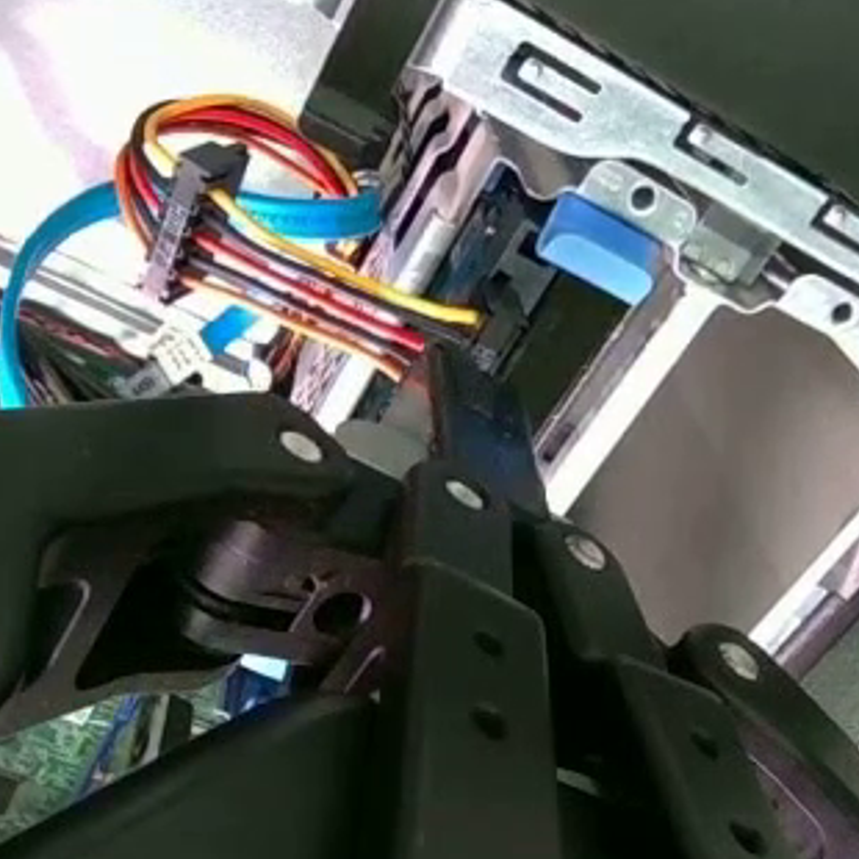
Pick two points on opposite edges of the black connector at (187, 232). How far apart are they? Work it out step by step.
Actual size ≈ 2.5 cm
Edge pixels: (163, 297), (220, 144)
Size in the image = √((220 − 163)² + (297 − 144)²) = 163 px
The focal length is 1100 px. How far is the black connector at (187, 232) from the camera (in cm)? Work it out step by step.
Depth = focal length × actual size ÷ size in the image = 1100 × 2.5 ÷ 163 = 16.9 cm
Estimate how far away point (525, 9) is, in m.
0.130
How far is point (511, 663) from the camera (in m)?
0.091
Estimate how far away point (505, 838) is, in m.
0.073
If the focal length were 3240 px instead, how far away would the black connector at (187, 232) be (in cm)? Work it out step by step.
Depth = focal length × actual size ÷ size in the image = 3240 × 2.5 ÷ 163 = 49.7 cm
